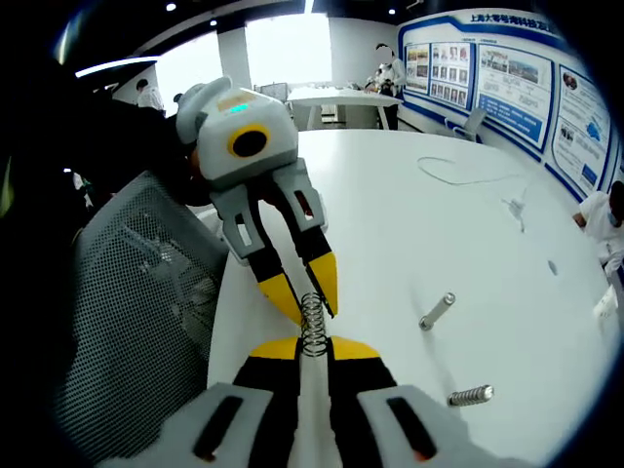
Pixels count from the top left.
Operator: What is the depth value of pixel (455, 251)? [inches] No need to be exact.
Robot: 10
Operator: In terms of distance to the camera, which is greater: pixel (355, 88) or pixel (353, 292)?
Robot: pixel (355, 88)
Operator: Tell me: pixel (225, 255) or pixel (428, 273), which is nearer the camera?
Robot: pixel (428, 273)
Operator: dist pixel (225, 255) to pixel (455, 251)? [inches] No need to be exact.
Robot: 13
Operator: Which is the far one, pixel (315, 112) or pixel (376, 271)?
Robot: pixel (315, 112)
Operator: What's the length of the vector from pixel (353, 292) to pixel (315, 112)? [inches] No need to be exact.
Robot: 83
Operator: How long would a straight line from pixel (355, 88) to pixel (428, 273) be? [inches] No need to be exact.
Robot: 135
